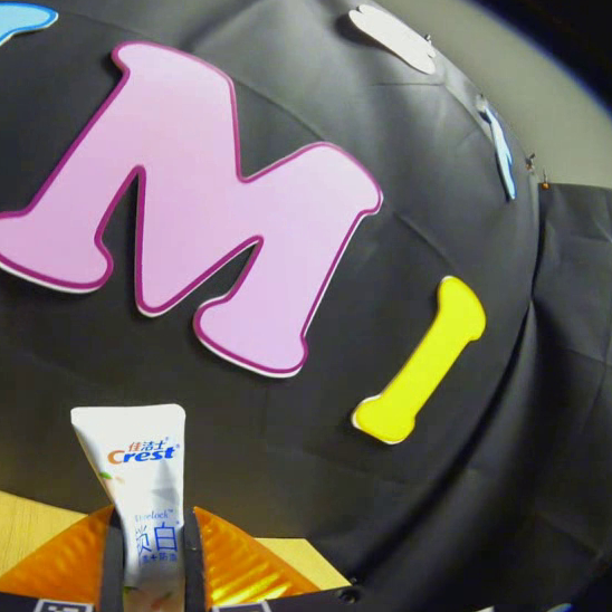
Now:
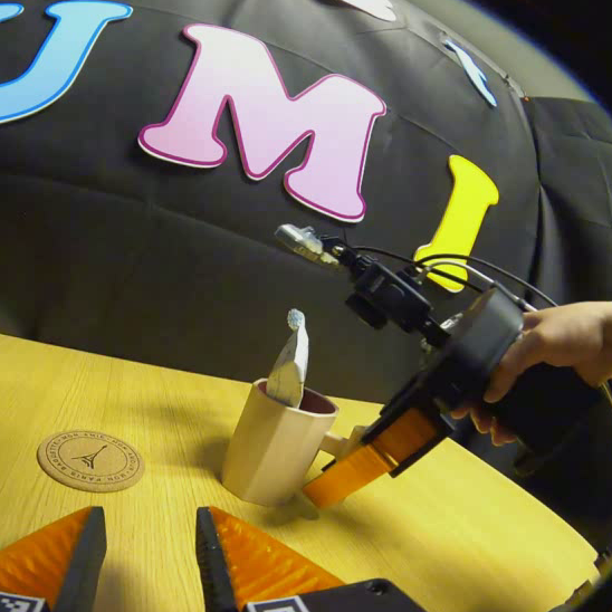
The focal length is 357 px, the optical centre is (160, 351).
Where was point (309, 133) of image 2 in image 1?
[255, 241]
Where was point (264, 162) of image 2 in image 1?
[169, 288]
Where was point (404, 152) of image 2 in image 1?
[385, 270]
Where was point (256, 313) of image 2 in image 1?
hidden
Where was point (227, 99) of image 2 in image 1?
[136, 175]
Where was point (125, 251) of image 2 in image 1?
out of view
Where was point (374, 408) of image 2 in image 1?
hidden
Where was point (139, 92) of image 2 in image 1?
[11, 151]
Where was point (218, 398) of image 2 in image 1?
hidden
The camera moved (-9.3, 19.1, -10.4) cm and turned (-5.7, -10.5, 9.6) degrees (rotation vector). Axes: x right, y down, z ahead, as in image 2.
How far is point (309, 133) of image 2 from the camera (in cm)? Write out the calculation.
In image 1: (255, 241)
Lens distortion: too large to triangulate
Estimated depth ≈ 39.6 cm
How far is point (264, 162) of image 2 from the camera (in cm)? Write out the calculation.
In image 1: (169, 288)
Lens distortion: too large to triangulate
Estimated depth ≈ 41.5 cm
